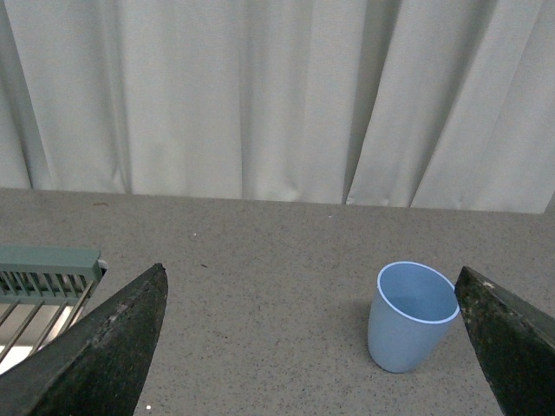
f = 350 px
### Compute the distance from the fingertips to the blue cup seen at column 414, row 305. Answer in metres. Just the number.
0.332

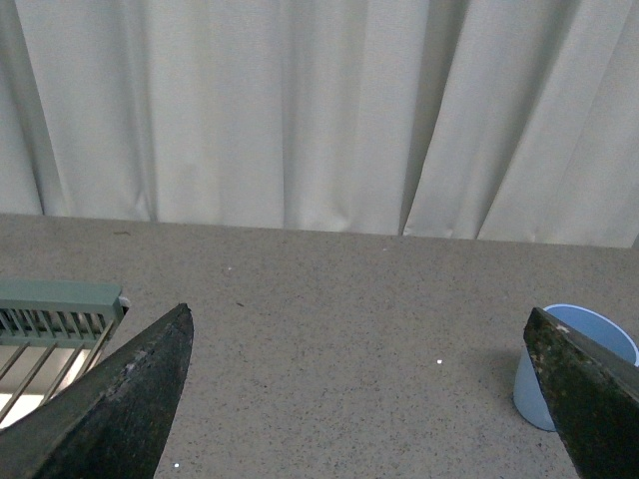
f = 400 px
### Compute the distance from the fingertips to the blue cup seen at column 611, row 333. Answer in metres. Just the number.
0.370

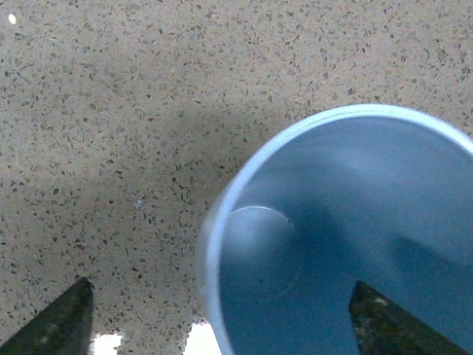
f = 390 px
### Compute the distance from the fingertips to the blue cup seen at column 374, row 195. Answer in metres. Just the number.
0.066

